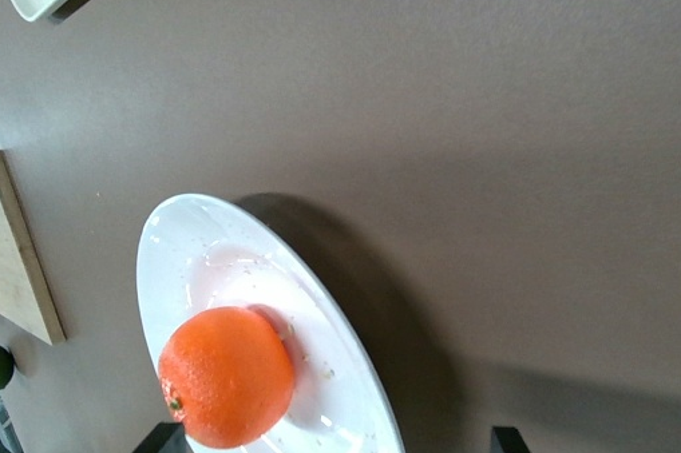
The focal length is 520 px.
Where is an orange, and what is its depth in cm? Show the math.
Position in the image: (226, 368)
Edges: (197, 314), (255, 439)
Span in the image = sqrt((255 - 197)^2 + (439 - 314)^2) = 138 px
Real span: about 7.2 cm
Depth = focal length * real span / span in the image = 520 * 7.2 / 138 = 27.1 cm
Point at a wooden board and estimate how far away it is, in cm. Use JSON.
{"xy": [15, 290], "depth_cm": 66.8}
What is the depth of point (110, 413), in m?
0.607
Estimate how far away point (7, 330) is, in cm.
90.6
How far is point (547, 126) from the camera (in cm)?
16.0
